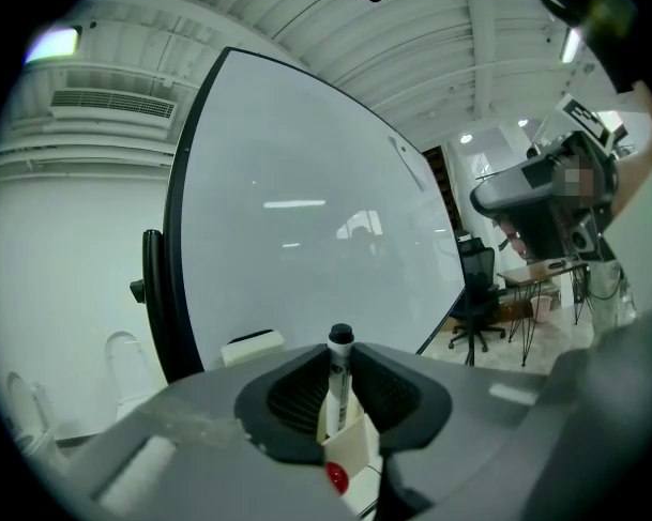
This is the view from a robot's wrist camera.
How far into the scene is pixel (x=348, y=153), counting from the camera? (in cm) about 33.7 centimeters
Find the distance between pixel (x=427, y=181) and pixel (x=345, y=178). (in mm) about 682 millimeters
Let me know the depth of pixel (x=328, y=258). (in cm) about 24.1 centimeters
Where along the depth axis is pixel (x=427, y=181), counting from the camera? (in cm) about 70.8 centimeters
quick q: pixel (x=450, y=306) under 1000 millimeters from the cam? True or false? true
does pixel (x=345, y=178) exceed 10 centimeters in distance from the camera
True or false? true
